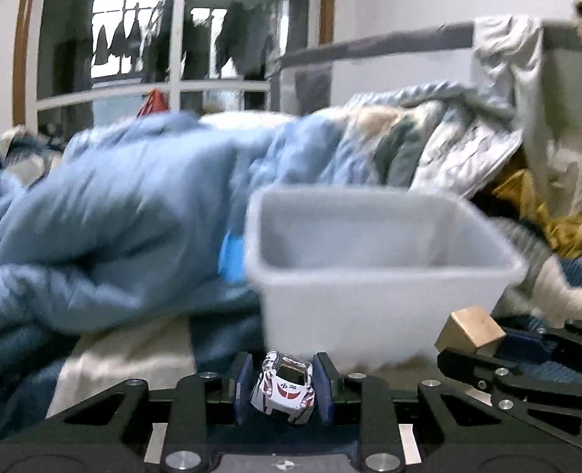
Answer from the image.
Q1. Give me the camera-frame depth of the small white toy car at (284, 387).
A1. 12.7 cm

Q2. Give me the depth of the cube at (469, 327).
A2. 17.1 cm

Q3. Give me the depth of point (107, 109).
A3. 202.5 cm

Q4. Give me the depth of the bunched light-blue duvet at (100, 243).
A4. 32.8 cm

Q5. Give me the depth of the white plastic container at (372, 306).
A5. 27.6 cm

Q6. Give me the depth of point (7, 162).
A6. 52.4 cm

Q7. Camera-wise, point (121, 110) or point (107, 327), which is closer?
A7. point (107, 327)

